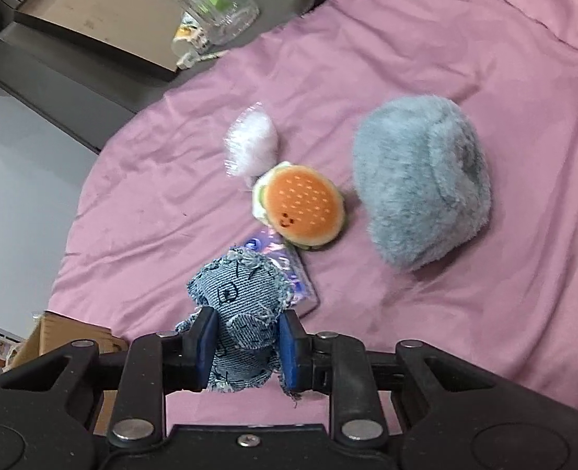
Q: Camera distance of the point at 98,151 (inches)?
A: About 64.8 in from the camera.
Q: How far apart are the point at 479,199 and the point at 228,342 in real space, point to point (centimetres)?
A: Best guess: 16.0 cm.
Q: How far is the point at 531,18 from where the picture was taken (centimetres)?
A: I'd say 23.9 cm.
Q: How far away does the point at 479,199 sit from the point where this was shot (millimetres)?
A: I'd estimate 204 mm.
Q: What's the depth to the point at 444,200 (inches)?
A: Close to 7.2 in.
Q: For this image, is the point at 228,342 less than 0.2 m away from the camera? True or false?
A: True
